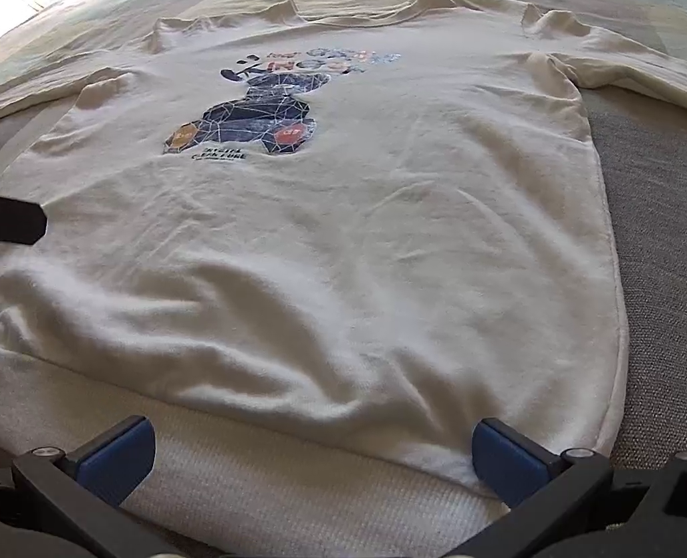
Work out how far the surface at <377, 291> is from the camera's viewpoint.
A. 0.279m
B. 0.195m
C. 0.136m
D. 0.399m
B
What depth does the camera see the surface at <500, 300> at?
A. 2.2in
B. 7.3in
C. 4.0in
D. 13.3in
B
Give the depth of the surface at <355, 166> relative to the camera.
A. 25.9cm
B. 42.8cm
A
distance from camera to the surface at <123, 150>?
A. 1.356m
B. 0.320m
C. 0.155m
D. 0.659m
B
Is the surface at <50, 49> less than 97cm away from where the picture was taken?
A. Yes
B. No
A
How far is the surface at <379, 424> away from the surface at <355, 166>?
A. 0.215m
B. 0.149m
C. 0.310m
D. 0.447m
B
